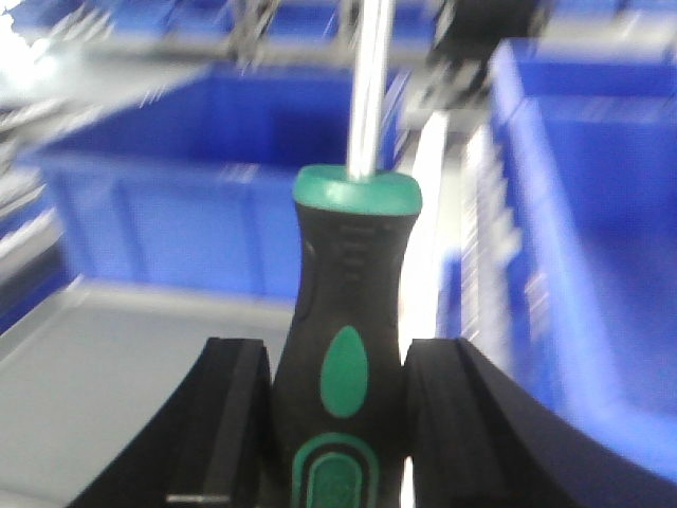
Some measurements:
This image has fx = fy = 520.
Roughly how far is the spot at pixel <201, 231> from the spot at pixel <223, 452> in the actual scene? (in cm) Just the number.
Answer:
46.3
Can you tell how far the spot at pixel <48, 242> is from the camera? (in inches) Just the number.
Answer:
26.5
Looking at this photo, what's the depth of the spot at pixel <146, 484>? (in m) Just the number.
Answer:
0.070
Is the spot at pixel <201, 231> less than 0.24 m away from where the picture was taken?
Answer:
No.
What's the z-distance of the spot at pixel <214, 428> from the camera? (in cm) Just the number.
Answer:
8.3
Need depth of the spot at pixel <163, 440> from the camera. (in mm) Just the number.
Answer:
79
